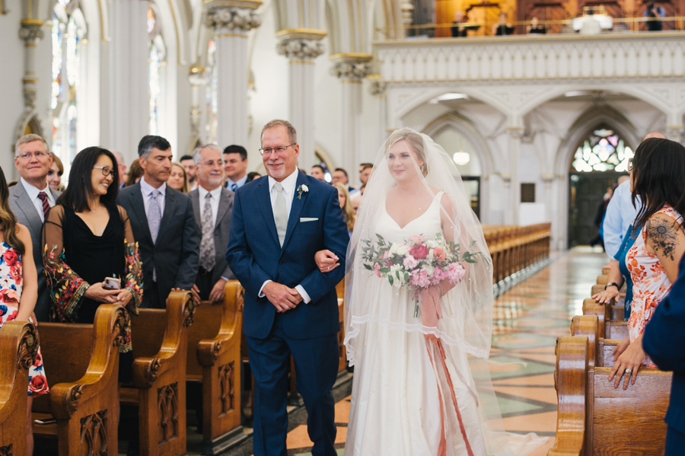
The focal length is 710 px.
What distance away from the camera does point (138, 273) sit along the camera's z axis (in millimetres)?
3797

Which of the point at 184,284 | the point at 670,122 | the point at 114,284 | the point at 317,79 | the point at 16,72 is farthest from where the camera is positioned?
the point at 317,79

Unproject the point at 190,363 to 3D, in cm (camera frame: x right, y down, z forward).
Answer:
(-99, 88, 462)

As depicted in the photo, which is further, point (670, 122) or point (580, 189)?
point (580, 189)

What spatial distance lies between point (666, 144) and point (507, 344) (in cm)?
524

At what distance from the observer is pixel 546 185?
77.5ft

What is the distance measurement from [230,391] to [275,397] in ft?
3.64

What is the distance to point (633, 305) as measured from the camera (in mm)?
2994

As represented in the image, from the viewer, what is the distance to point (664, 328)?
148 centimetres

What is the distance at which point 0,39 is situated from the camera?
11938 millimetres

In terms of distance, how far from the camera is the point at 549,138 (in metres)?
23.4

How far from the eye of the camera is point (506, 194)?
23.1m

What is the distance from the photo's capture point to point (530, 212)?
70.4 feet

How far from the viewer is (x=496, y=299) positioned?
36.2 ft

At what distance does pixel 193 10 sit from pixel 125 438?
16310mm

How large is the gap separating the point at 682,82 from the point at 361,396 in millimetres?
16723

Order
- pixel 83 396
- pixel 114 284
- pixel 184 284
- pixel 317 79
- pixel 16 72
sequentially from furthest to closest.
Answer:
pixel 317 79 > pixel 16 72 > pixel 184 284 > pixel 114 284 > pixel 83 396

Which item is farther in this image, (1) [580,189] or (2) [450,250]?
(1) [580,189]

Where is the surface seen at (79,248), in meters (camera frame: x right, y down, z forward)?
(-1.33, 0.10, 3.60)

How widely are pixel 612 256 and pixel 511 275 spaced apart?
30.3 feet

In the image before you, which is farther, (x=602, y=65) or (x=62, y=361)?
(x=602, y=65)

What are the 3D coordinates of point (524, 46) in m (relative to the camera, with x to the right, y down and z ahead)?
(4.58, -4.56, 17.91)

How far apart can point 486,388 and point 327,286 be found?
104 centimetres
